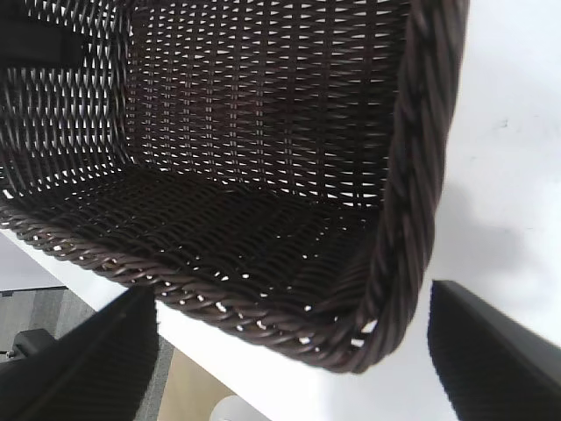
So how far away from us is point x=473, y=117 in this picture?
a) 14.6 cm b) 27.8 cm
b) 27.8 cm
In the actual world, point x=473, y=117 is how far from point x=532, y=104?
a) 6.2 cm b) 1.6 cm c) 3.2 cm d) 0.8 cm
c) 3.2 cm
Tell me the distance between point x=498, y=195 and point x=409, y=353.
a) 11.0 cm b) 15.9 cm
a) 11.0 cm
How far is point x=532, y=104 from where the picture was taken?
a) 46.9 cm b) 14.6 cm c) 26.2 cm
c) 26.2 cm
